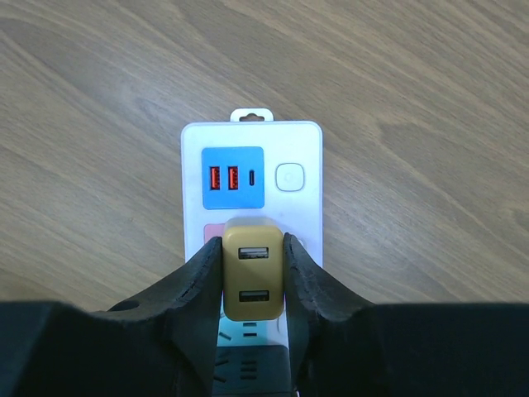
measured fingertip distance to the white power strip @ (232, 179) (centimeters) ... 4.6
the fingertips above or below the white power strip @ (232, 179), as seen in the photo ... below
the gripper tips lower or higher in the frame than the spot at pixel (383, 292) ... higher
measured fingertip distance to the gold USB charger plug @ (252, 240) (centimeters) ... 1.1
